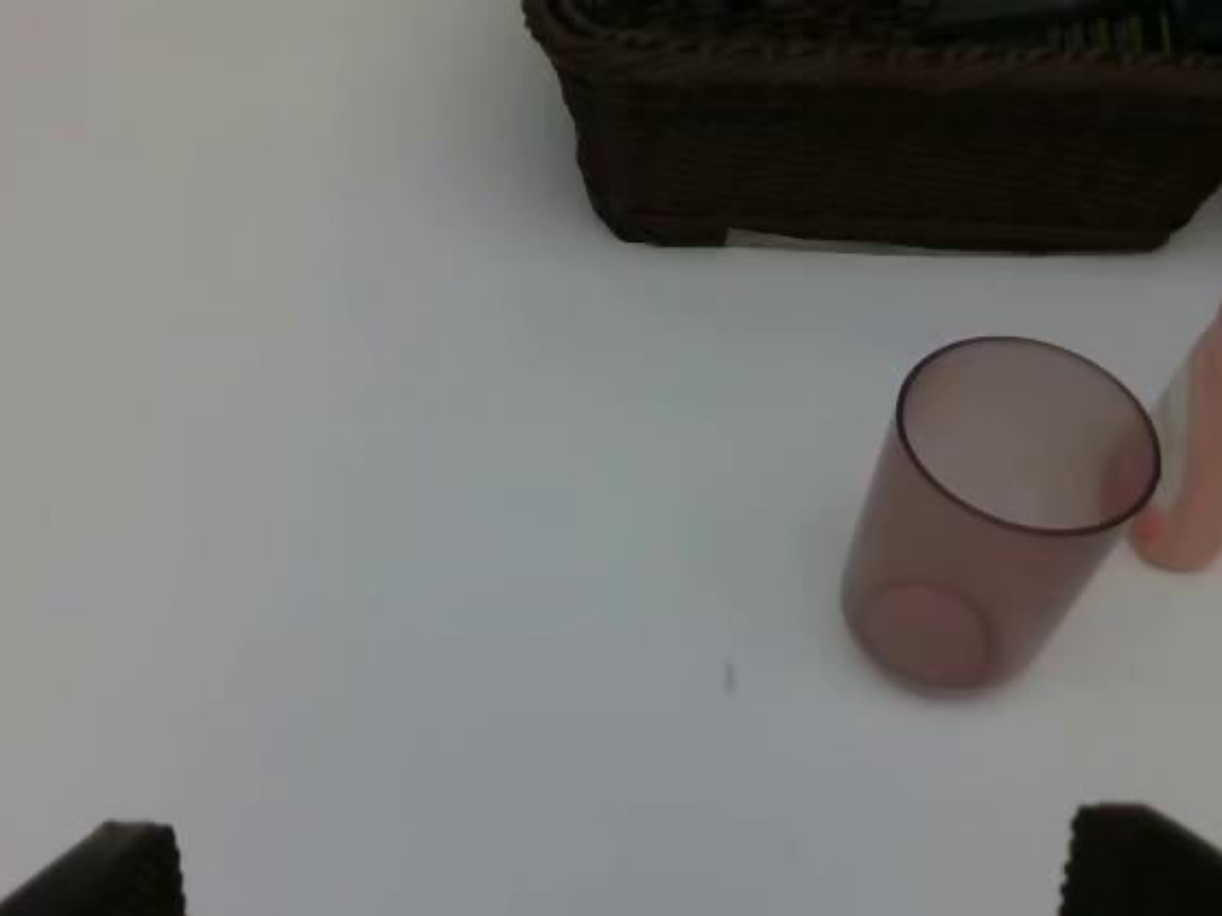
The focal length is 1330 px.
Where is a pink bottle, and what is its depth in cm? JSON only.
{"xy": [1214, 416], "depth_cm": 42.6}
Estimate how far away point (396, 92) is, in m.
0.62
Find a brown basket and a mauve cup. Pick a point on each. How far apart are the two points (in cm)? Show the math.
Brown basket: pixel (796, 119), depth: about 48.8 cm
Mauve cup: pixel (1019, 460), depth: about 41.2 cm
Gap across the image: about 13.9 cm
Depth gap = 48.8 - 41.2 = 7.6 cm
Distance = sqrt(gap across the image^2 + depth gap^2) = sqrt(13.9^2 + 7.6^2) = 15.8 cm
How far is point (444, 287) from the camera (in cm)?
54.5
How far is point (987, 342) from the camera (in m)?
0.39
